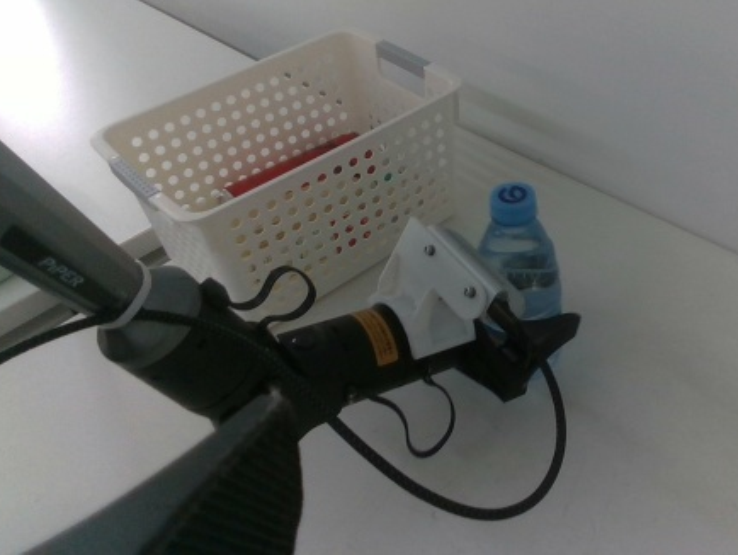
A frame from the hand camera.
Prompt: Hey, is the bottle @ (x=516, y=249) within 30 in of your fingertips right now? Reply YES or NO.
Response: YES

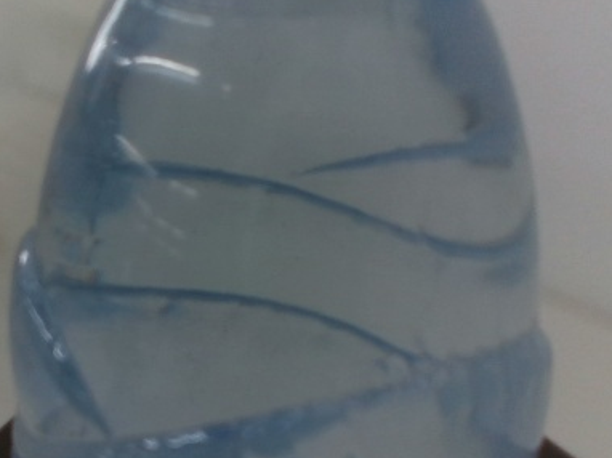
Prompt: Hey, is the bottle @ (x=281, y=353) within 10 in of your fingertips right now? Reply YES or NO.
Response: YES

